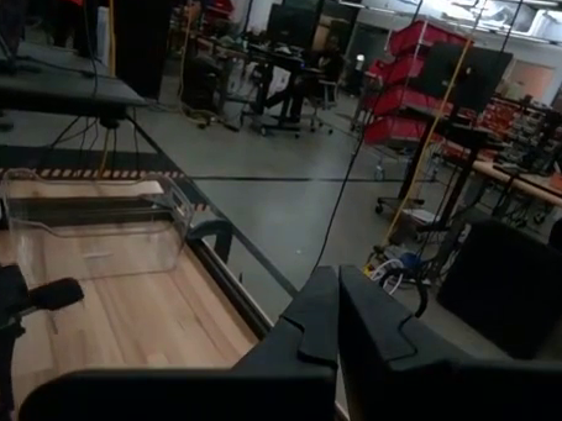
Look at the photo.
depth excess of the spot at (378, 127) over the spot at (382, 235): 1.16 m.
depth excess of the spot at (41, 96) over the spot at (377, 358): 0.84 m.
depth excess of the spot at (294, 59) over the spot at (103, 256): 3.68 m.
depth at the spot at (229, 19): 4.81 m.
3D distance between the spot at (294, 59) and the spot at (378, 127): 1.16 m.
